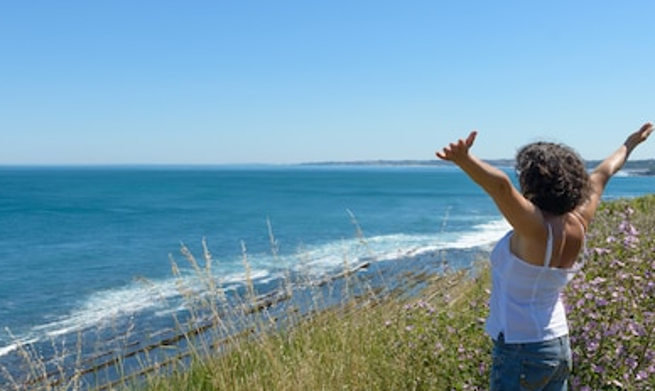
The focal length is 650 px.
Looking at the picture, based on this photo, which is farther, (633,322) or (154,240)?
(154,240)

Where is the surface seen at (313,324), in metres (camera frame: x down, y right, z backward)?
(1.41, -0.16, -7.04)

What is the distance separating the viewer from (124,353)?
11.0 metres

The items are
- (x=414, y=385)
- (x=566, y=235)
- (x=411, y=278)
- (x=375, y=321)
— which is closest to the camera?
(x=566, y=235)

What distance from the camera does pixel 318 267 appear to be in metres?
19.9

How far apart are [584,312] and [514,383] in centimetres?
84

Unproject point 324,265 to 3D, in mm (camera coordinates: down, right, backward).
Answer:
(2177, -82, -20021)

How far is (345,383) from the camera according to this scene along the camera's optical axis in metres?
5.08

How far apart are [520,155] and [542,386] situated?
1.08 meters

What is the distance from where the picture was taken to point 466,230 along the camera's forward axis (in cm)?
3397

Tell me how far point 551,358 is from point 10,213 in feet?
199

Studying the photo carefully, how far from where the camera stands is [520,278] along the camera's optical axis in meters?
2.96

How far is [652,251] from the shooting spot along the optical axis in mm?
4221

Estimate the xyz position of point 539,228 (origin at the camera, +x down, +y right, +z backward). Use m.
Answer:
(0.15, 0.92, -2.83)

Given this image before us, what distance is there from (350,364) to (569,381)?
7.63 feet

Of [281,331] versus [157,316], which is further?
[157,316]

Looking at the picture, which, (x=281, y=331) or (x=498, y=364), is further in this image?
(x=281, y=331)

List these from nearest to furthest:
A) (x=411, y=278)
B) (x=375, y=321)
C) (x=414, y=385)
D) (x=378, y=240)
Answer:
(x=414, y=385)
(x=375, y=321)
(x=411, y=278)
(x=378, y=240)

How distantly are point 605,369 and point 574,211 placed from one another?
0.91m

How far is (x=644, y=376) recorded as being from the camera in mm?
3301

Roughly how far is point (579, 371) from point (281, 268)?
16.1 metres

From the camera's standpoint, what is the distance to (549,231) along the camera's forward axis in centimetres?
288

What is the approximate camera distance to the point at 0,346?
14.0 m
